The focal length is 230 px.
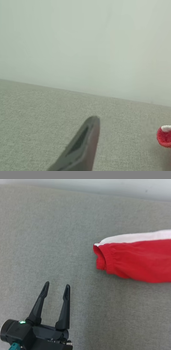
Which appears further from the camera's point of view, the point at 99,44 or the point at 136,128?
the point at 99,44

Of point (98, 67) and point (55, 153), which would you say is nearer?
point (55, 153)

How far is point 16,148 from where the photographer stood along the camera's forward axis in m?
0.289

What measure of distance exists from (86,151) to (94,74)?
52.5 centimetres

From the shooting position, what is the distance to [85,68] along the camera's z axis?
606mm

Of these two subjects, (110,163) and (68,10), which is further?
(68,10)

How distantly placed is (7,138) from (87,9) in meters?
0.361

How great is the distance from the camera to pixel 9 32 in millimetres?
612

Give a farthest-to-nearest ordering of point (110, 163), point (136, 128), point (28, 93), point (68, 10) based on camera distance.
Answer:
point (68, 10) > point (28, 93) > point (136, 128) > point (110, 163)

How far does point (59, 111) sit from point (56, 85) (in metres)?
0.268

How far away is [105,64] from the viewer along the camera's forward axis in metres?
0.594

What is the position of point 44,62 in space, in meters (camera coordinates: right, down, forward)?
(-0.099, -0.055, 0.622)

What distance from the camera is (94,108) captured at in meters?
0.394

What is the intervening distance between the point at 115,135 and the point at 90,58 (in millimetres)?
311

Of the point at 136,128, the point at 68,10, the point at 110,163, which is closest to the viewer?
the point at 110,163

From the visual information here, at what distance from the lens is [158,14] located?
1.737 ft

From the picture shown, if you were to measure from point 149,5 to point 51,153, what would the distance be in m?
0.407

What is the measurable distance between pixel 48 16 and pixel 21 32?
7.6 cm

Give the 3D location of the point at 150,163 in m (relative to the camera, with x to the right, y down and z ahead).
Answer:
(0.080, 0.097, 0.267)

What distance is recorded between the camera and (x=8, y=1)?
58.6 cm

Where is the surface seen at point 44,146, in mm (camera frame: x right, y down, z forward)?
(-50, 76, 292)

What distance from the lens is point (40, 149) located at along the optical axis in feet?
0.943

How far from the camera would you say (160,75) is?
577mm
